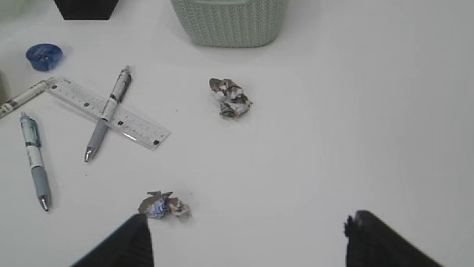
the ruler horizontal offset from tool tip - left: 11.1 cm
end effector approach offset of the grey pen at (123, 81) - 37.5 cm
side offset from the fingertips to the grey pen at (123, 81) - left: 14.8 cm
the ruler along-axis offset from the jaw tips - 30.4 cm
